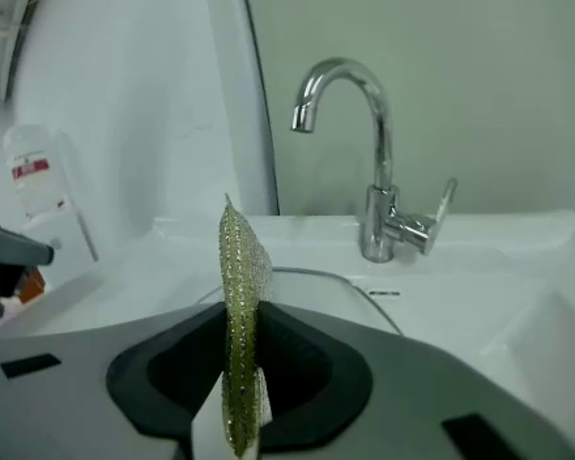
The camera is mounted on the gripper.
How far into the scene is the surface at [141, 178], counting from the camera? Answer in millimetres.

449 mm

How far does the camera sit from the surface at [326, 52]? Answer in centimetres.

35.5 cm

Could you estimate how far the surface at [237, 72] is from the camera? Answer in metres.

0.335 m

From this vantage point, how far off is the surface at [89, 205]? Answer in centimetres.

61.8 cm

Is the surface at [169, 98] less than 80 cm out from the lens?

yep

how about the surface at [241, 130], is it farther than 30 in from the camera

nope

